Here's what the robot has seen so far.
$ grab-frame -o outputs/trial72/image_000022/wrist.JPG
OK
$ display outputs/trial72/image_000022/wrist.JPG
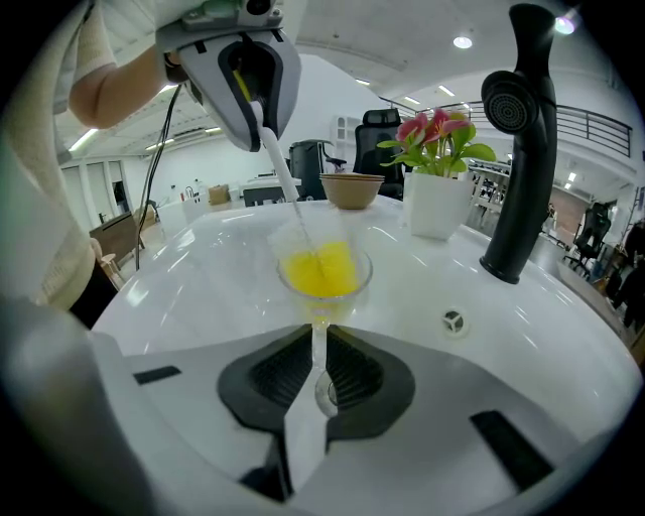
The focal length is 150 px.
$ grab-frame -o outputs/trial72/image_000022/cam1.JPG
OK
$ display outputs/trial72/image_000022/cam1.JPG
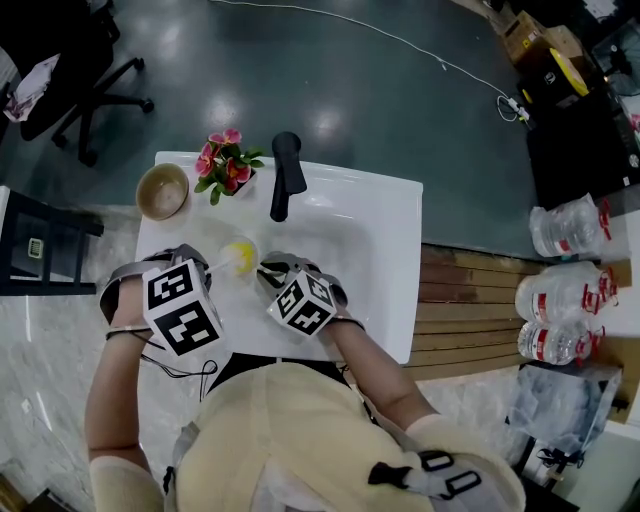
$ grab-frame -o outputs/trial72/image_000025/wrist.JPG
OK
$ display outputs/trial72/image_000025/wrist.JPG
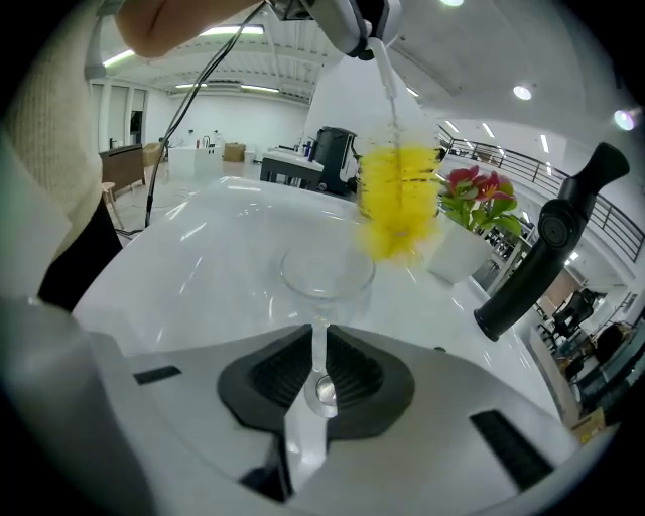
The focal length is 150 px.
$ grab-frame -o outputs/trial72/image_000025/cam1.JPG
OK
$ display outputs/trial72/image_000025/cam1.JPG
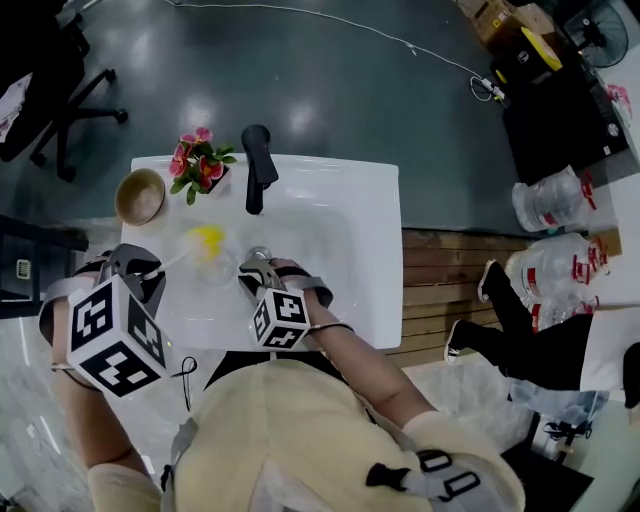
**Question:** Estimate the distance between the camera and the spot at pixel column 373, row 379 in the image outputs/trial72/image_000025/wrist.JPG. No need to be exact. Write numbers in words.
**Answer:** five centimetres

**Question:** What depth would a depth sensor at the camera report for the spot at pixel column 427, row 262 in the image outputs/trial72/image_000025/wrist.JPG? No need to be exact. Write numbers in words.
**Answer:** seventeen centimetres

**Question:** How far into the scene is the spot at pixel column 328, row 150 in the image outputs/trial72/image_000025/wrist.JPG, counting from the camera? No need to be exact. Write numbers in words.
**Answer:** two hundred fifteen centimetres

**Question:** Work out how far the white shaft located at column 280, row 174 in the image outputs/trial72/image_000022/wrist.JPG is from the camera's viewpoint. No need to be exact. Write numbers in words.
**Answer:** nine centimetres

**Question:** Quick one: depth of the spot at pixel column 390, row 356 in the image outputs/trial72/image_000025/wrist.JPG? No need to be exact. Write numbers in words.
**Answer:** six centimetres

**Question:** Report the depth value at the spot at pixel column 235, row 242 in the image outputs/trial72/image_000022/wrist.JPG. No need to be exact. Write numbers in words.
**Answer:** seventeen centimetres

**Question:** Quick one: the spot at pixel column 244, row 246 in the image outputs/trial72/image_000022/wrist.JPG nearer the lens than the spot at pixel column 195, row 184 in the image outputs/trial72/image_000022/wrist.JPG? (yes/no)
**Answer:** yes

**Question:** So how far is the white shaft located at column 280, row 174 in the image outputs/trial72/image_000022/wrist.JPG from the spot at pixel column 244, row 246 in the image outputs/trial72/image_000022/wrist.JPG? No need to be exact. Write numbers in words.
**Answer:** ten centimetres

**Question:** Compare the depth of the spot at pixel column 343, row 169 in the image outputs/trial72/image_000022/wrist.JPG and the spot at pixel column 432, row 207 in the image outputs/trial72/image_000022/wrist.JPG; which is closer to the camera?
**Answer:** the spot at pixel column 432, row 207 in the image outputs/trial72/image_000022/wrist.JPG

